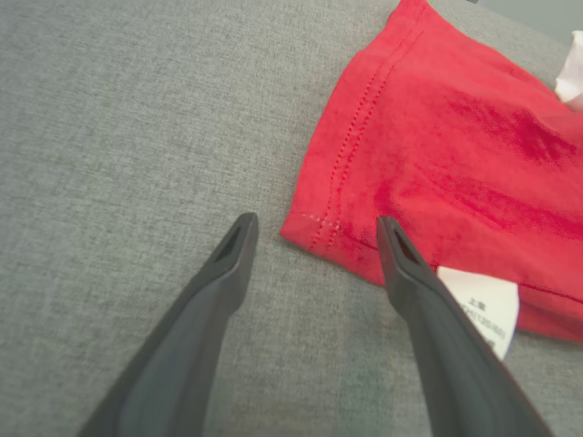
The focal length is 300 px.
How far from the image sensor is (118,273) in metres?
0.10

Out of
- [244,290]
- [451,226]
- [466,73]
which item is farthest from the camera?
[466,73]

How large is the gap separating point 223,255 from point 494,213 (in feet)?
0.36

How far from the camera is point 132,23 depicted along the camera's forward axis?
0.454 feet

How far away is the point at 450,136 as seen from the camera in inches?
4.67

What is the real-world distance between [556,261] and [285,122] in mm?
128

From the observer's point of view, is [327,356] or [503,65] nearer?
[327,356]

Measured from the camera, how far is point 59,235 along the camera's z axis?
9.6 cm

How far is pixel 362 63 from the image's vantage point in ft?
0.42

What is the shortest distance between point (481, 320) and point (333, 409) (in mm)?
53

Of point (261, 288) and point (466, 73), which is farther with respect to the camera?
point (466, 73)

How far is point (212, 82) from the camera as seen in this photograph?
0.13m

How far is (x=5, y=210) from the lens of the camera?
96 millimetres

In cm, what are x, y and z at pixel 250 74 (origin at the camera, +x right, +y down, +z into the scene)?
(-1.9, -6.8, 13.8)

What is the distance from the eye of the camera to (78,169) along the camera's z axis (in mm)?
105

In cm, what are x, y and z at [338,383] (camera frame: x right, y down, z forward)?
(1.5, 5.3, 9.6)

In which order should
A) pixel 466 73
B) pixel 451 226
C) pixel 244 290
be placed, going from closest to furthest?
pixel 244 290 < pixel 451 226 < pixel 466 73

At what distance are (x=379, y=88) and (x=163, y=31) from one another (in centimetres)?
10.6

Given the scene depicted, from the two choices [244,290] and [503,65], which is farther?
[503,65]

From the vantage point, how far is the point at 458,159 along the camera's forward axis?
11.8 cm

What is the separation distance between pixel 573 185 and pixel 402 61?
9.5 centimetres

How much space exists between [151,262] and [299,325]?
0.173ft

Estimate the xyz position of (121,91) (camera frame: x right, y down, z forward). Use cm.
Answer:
(-6.9, -5.2, 12.1)
